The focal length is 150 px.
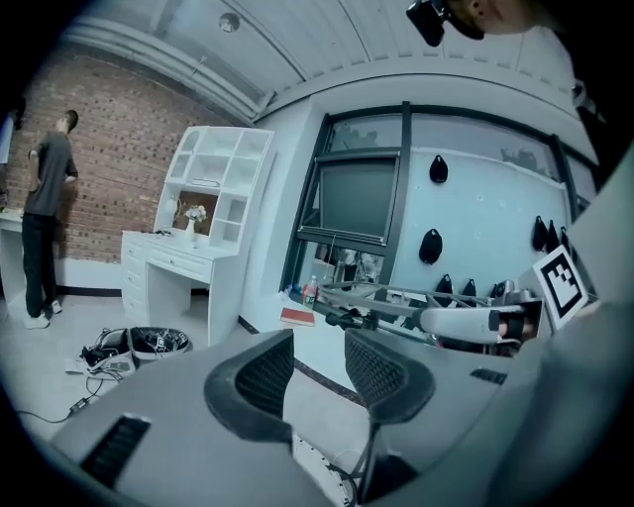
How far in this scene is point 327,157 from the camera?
136.6 cm

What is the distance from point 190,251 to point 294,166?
1.13 meters

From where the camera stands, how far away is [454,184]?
878mm

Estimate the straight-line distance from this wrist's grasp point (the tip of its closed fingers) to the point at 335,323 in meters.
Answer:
1.13

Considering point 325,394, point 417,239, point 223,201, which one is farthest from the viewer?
point 223,201

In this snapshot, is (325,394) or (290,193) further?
(290,193)

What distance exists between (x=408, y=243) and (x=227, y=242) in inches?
62.53

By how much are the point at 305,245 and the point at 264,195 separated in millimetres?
668

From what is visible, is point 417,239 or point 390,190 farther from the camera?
point 390,190

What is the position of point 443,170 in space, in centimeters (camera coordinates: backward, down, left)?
(-89.9, -66.3, -96.4)

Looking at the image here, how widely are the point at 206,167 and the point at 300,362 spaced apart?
79.53 inches

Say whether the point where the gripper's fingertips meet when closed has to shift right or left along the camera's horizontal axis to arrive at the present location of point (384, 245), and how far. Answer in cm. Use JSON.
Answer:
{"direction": "right", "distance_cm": 45.8}

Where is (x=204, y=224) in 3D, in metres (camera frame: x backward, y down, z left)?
(-1.268, -0.303, 1.162)

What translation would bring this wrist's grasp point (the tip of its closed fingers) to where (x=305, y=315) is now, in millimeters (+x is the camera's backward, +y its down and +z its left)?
(-1013, 423, 128)

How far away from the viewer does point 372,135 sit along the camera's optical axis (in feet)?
4.24

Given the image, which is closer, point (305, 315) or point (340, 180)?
point (305, 315)

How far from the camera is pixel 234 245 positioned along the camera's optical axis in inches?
51.55

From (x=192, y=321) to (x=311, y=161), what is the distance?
6.657 feet

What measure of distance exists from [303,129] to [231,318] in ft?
6.43

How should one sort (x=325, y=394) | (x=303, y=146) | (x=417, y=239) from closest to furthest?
(x=325, y=394), (x=417, y=239), (x=303, y=146)

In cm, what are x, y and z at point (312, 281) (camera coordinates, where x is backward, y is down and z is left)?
(-128.3, 23.6, 7.3)

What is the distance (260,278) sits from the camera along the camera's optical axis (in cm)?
128.1

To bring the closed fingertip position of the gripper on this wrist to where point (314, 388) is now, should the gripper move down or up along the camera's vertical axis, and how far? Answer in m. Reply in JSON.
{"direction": "down", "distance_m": 0.872}

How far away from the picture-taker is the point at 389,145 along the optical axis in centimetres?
118.9

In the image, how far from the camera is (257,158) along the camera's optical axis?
3.641ft

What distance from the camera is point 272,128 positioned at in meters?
1.52

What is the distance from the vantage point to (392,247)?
1.01 m
